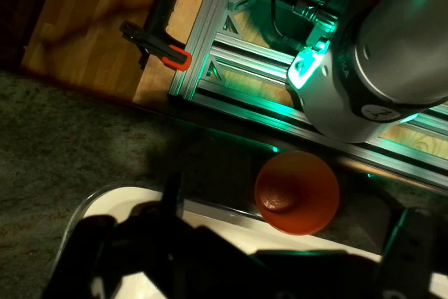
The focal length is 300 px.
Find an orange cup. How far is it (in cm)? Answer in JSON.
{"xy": [298, 192], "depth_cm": 35.4}
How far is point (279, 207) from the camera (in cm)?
35.6
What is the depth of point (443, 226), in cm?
11.2
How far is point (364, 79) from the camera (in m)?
0.293
